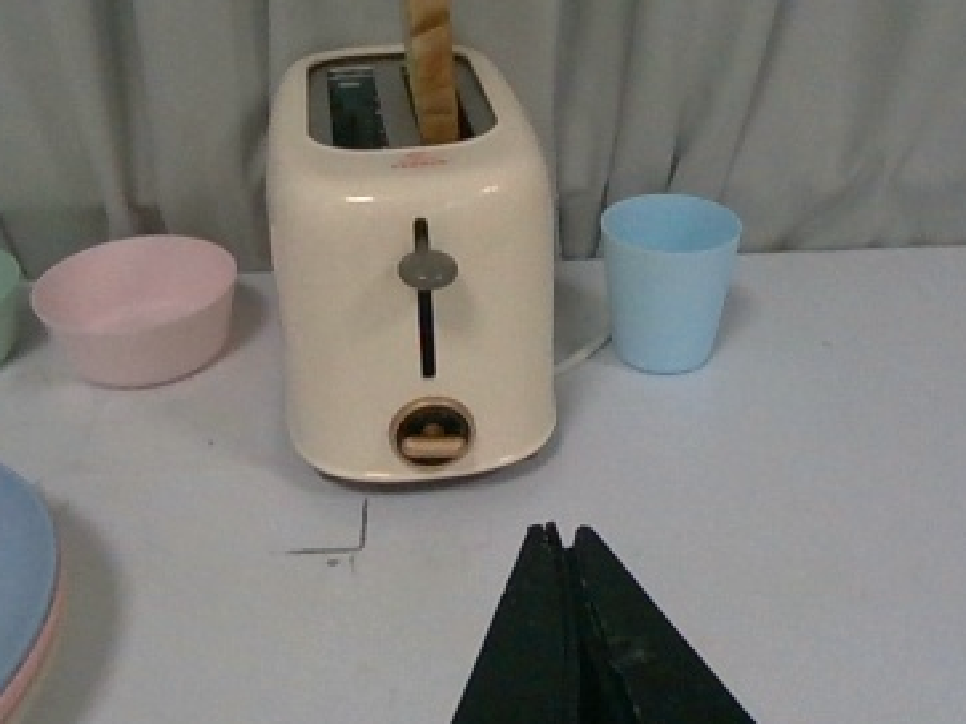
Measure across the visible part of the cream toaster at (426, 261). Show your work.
Real span ≈ 12.5 cm
Edges: (276, 274), (552, 251)
Span in pixels = √((552 - 276)² + (274 - 251)²) = 277 px
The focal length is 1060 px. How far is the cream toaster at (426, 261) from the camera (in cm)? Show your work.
Depth = focal length · real span / span in pixels = 1060 · 12.5 / 277 = 47.8 cm
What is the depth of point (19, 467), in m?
0.552
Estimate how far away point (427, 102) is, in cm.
50.4
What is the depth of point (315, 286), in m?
0.464
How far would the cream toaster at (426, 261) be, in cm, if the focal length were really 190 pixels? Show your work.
Depth = focal length · real span / span in pixels = 190 · 12.5 / 277 = 8.6 cm
